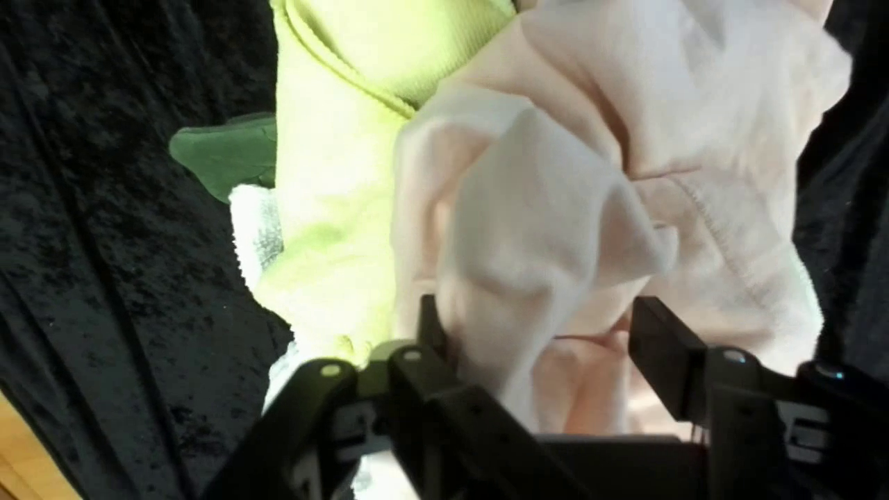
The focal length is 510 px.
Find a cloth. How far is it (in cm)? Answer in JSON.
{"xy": [603, 196], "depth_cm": 14.4}
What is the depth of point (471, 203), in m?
0.14
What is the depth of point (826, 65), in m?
0.18
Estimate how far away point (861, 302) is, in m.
0.27
